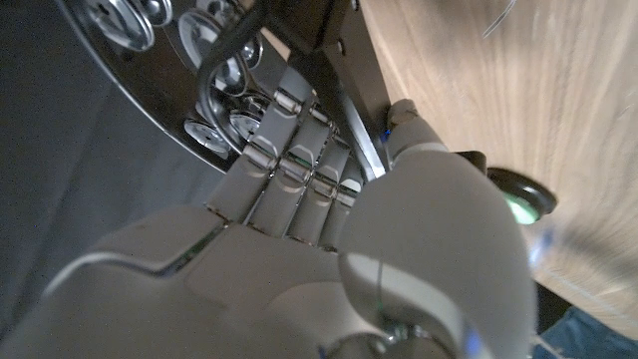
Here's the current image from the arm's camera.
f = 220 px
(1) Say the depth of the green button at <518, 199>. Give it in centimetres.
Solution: 29.9
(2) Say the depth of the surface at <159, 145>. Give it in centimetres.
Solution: 46.9
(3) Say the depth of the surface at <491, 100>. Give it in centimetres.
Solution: 21.4
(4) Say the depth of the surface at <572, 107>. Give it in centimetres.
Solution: 16.9
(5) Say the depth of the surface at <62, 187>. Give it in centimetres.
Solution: 41.9
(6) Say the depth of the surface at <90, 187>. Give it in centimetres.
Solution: 44.0
